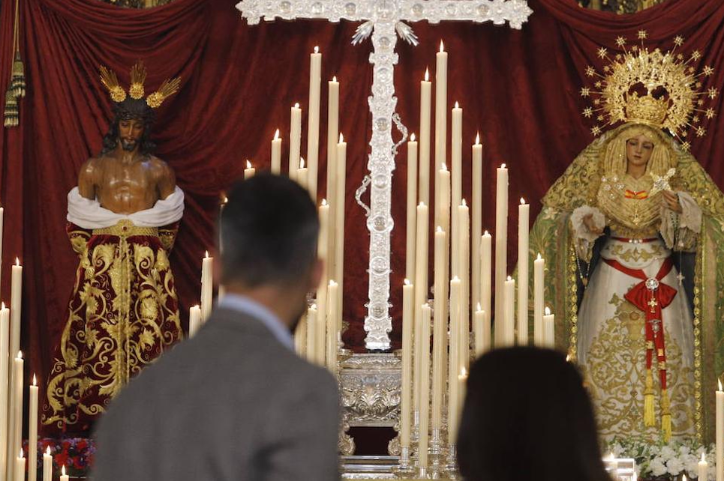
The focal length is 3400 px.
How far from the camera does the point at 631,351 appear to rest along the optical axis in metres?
15.4

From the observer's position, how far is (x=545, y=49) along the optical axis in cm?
1718

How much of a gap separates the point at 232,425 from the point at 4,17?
11049 mm

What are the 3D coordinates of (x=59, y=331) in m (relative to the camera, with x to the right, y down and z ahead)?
(-1.46, 0.44, 16.41)

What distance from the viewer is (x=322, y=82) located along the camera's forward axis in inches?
689

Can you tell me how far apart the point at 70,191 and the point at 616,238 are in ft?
8.83

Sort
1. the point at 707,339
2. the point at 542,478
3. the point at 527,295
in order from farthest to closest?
the point at 707,339 → the point at 527,295 → the point at 542,478

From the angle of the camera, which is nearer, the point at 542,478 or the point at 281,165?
the point at 542,478

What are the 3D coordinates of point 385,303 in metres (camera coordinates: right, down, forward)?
(0.11, 0.29, 15.54)

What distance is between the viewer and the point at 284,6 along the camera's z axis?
16149 mm

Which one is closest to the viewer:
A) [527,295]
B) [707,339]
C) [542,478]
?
[542,478]

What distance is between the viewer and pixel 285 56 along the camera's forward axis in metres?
17.3

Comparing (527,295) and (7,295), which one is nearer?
(527,295)

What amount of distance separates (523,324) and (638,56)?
11.5ft

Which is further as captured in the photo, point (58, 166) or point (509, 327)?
point (58, 166)

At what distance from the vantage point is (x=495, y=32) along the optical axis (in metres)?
17.4

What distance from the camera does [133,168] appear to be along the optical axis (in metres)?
15.7

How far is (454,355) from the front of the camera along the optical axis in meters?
12.8

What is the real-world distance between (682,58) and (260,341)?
11131 millimetres

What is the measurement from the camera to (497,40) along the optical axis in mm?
17414

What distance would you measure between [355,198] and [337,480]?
11601mm

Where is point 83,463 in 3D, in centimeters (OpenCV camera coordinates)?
(-117, 94, 1429)

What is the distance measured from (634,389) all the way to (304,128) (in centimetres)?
295
